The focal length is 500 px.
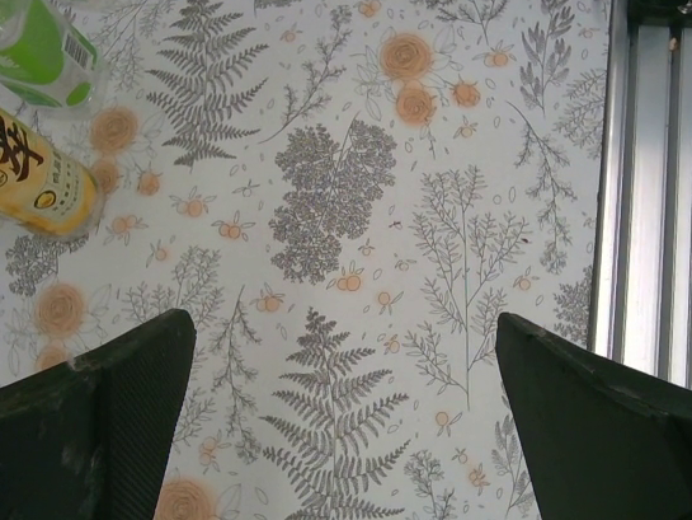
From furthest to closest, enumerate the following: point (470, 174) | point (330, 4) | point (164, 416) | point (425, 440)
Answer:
point (330, 4) → point (470, 174) → point (425, 440) → point (164, 416)

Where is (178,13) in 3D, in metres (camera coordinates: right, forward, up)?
(-0.139, 0.407, 0.205)

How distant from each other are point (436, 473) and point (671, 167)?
0.267m

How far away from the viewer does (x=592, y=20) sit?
0.374 metres

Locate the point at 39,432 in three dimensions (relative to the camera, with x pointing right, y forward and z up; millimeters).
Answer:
(-47, 75, -27)

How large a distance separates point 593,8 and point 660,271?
20.4cm

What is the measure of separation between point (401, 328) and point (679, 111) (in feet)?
0.830

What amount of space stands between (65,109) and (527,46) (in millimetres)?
355

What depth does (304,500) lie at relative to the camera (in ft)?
1.082

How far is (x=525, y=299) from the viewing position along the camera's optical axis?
34.1 centimetres

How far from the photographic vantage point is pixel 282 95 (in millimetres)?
385

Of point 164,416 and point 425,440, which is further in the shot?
point 425,440

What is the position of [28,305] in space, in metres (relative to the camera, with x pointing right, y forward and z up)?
(-0.242, 0.372, -0.035)

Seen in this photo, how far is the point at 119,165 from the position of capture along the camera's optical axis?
387mm

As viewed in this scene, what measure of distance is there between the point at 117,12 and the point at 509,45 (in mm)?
323

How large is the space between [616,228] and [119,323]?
361mm

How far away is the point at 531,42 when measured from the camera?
37.5cm

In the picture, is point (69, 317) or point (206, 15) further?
point (206, 15)

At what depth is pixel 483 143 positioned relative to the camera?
14.33 inches

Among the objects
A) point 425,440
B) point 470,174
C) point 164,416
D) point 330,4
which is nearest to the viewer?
point 164,416

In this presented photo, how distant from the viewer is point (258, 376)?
1.139 feet

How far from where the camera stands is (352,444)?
33.4cm
